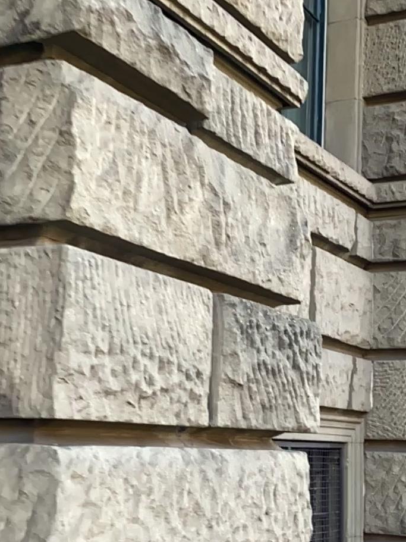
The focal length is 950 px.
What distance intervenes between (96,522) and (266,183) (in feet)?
5.37

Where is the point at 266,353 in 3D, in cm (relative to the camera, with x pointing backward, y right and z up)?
(-337, 22, -29)

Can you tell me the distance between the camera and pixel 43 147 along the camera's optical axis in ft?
8.37

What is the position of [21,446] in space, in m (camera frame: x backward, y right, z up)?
(-2.42, -0.45, -0.44)

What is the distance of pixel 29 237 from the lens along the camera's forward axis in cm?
261

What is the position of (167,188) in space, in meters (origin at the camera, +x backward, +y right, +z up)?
(-2.93, -0.11, 0.25)

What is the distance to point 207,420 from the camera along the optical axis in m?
3.03

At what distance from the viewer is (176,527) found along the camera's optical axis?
2.79m

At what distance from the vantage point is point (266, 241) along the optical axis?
3602mm

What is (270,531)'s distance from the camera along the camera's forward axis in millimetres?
3350

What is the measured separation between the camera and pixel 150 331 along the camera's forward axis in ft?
9.06

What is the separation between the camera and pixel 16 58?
8.97ft

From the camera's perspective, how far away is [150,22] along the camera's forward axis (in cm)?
291
